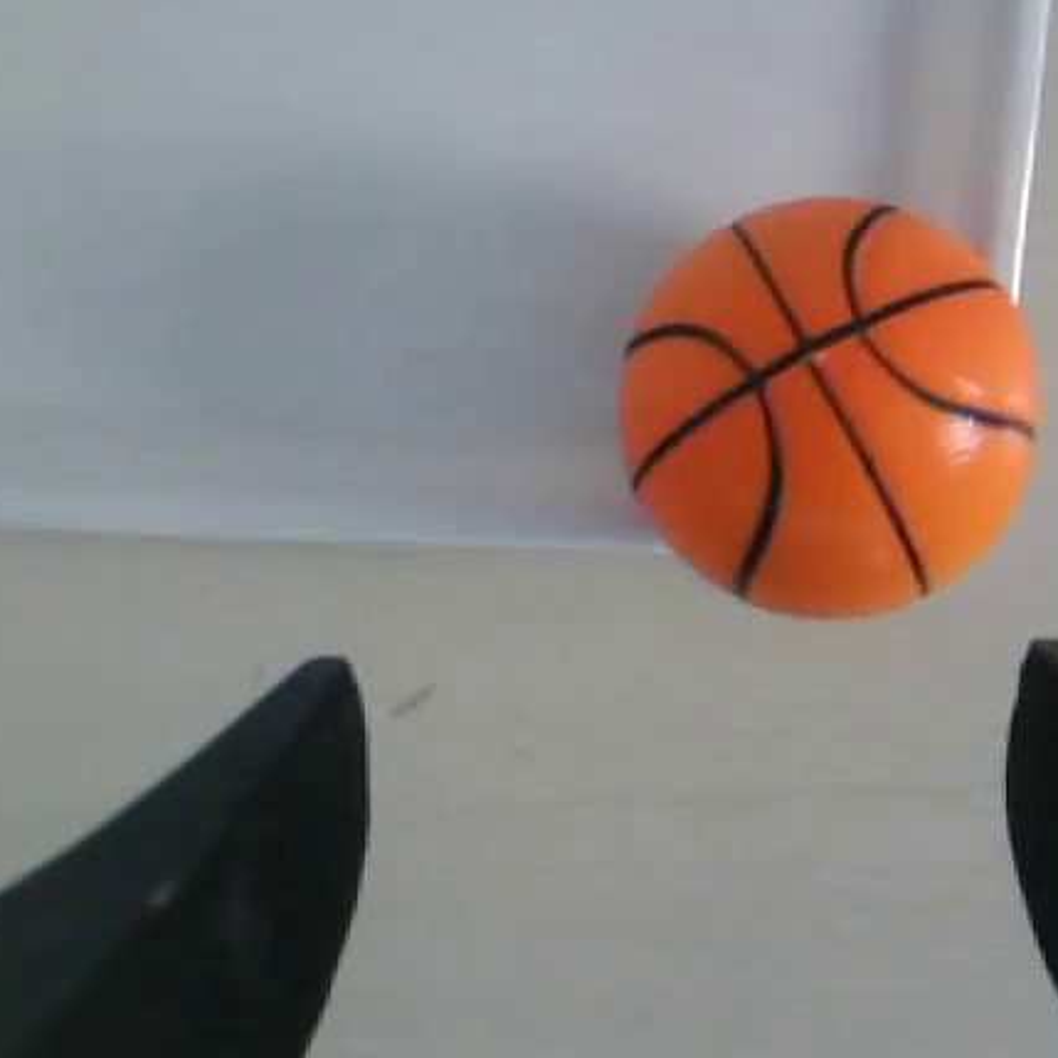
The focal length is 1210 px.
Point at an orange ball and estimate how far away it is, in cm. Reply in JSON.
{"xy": [827, 403], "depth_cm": 14.9}
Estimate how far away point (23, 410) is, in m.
0.207
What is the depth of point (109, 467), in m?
0.207
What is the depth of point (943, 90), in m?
0.201
